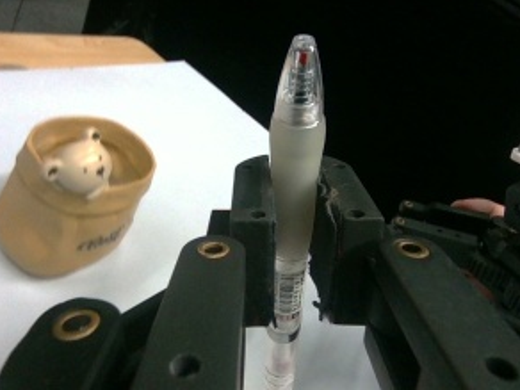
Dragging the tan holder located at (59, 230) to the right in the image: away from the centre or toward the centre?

toward the centre

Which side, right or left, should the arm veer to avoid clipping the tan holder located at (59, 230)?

right

